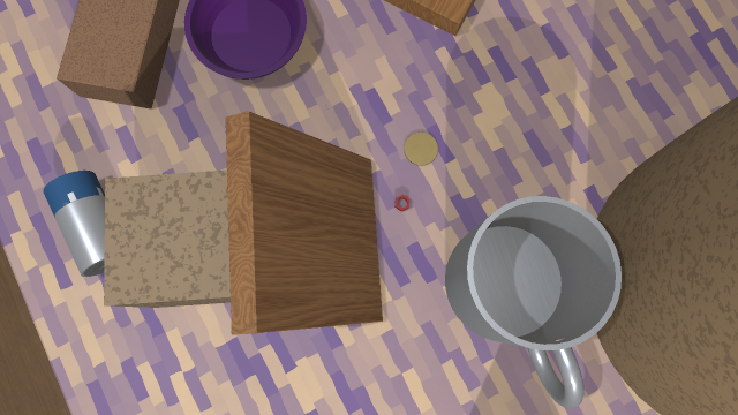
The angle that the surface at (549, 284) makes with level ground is 0°.
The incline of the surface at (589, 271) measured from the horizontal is 90°.
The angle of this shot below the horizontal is 80°.
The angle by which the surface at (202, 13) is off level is 64°.
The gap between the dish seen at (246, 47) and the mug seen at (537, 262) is 164 mm.
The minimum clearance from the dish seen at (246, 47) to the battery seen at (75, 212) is 101 mm.
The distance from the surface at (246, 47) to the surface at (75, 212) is 157 mm.
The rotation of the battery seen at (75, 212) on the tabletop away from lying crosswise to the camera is 61°.
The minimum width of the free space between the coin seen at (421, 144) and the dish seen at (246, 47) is 95 mm.
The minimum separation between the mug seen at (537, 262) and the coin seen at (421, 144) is 54 mm.
